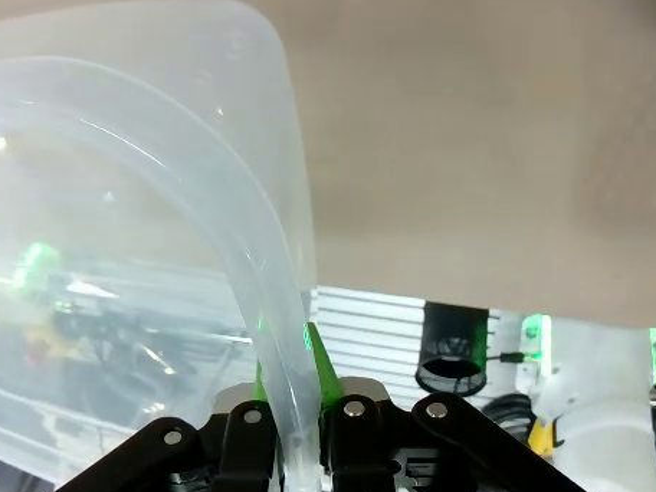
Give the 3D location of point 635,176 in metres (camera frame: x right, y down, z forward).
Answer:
(0.199, -0.043, 0.295)

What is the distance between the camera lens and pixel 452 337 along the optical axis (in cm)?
58.2

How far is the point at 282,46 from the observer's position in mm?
288

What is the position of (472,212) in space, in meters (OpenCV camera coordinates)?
(0.098, -0.022, 0.343)

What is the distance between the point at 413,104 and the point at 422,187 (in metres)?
0.061

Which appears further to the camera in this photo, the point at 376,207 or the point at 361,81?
the point at 376,207

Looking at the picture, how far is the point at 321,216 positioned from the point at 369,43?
0.134m

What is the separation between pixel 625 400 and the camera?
45.1cm

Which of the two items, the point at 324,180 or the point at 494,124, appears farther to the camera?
the point at 324,180

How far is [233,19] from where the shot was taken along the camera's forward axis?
278 mm

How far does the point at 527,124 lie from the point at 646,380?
0.364 metres

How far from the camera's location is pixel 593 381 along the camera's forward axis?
0.477 meters

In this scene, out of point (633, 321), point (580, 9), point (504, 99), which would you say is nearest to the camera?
point (580, 9)

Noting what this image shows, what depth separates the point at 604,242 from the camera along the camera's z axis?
1.101 feet

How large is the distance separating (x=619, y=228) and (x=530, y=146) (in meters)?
0.095

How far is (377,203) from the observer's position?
0.354 m

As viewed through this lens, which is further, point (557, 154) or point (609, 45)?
point (557, 154)

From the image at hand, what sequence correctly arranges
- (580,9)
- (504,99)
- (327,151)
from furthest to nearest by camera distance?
(327,151) → (504,99) → (580,9)

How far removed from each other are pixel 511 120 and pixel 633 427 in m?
0.343

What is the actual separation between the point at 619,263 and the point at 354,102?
22.5cm

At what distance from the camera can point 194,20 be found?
280mm

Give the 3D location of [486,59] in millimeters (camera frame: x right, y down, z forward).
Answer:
(90, -102, 269)

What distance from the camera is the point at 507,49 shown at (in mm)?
263
